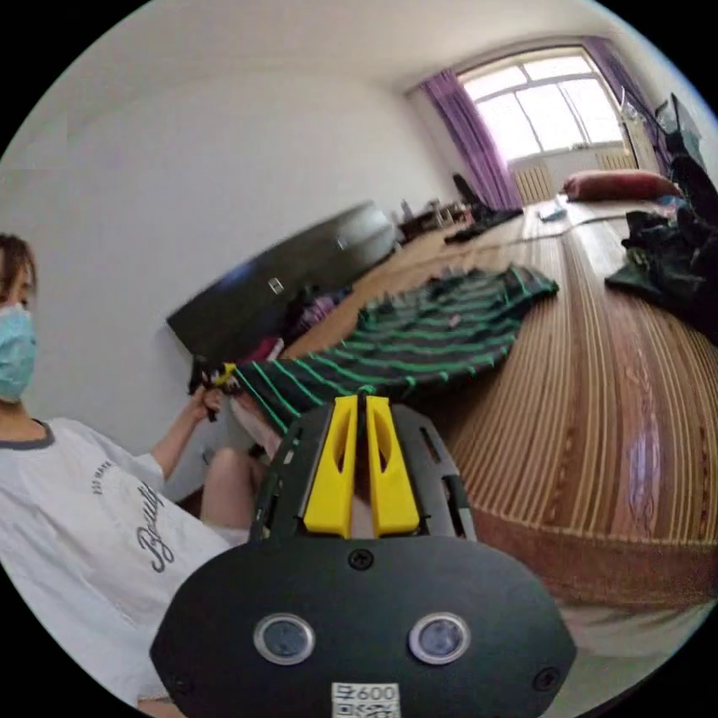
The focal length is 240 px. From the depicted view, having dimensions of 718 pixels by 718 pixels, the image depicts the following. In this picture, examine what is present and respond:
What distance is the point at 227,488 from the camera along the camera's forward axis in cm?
64.4

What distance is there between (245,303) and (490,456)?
1.71 meters

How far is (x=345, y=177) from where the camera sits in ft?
7.08

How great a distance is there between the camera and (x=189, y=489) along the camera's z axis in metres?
1.38

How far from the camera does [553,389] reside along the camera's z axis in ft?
1.02

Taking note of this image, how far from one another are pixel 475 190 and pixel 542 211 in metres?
3.33

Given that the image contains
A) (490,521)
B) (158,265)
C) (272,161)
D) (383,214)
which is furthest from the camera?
(383,214)

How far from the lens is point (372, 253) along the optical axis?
2.25m

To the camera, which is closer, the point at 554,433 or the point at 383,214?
the point at 554,433

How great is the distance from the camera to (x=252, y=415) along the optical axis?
852 mm

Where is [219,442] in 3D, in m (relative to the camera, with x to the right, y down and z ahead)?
(-1.033, 0.610, 1.527)

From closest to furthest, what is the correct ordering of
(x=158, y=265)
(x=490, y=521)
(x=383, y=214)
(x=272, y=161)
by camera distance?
(x=490, y=521), (x=158, y=265), (x=272, y=161), (x=383, y=214)

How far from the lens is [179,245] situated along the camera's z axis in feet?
4.35

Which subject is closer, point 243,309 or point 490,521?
point 490,521

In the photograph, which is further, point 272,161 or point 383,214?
point 383,214

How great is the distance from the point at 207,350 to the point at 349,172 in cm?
234.0

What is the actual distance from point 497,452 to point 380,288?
1.15 metres

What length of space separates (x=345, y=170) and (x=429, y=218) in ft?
3.54

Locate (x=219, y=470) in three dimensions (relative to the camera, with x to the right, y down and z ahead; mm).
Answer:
(-503, 396, 717)

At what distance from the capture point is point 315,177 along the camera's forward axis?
6.413 feet

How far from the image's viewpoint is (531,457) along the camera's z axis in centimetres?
25.7

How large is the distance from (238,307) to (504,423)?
1.69 metres

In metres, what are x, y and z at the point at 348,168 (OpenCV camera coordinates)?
(-0.119, -2.127, 2.176)
